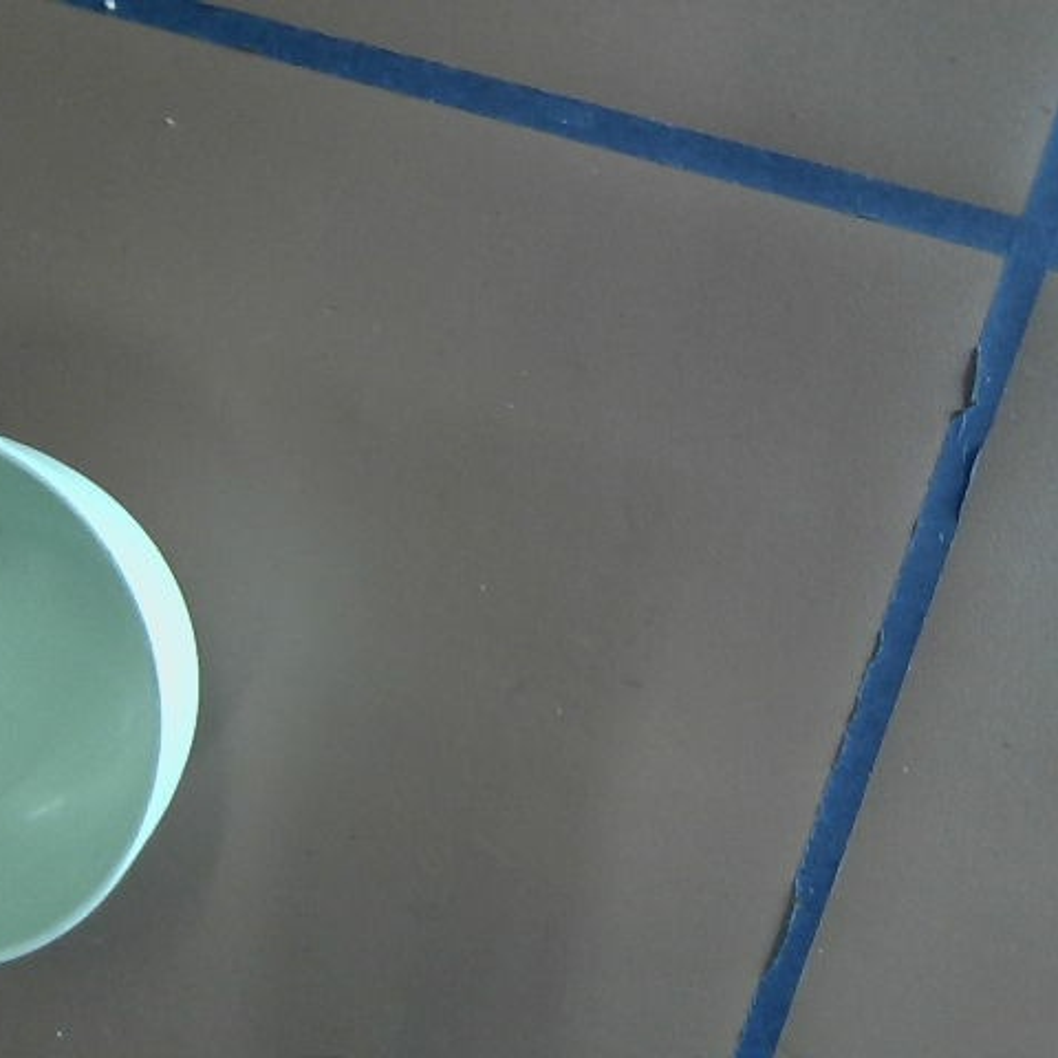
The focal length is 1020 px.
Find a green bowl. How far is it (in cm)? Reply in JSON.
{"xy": [29, 671], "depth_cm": 28.4}
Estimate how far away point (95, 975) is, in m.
0.303
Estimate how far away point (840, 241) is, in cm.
25.8
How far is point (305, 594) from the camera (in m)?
0.284
